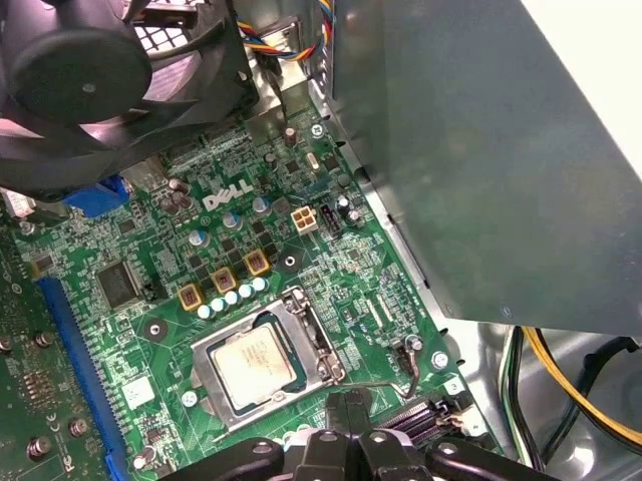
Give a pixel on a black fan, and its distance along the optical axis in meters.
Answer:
[101, 70], 0.110 meters

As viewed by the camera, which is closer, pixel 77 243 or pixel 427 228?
pixel 427 228

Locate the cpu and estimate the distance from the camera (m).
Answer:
[256,362], 0.191 m

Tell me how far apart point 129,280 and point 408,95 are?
16.1cm

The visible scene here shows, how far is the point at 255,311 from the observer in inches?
7.64

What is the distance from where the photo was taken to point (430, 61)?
103 mm

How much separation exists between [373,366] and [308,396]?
1.38 inches

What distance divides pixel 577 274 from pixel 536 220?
0.58 inches

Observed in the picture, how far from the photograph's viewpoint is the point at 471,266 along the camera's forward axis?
14.2 cm

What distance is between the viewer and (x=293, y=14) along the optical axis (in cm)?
17.4

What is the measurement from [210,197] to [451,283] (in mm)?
128

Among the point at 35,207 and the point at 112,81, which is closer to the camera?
the point at 112,81

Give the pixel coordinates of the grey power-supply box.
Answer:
(482, 150)

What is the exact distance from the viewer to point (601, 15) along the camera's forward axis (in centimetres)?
6.6

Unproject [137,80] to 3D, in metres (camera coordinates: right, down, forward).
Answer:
(-0.056, -0.050, 0.120)

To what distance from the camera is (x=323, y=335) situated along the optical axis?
195 millimetres

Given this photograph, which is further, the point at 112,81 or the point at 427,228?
the point at 427,228

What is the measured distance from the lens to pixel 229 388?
0.622 feet

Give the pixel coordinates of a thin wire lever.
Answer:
(386, 383)

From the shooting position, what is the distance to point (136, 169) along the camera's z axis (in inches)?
7.13

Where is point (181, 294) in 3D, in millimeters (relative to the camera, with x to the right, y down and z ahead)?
(-69, 24, 194)
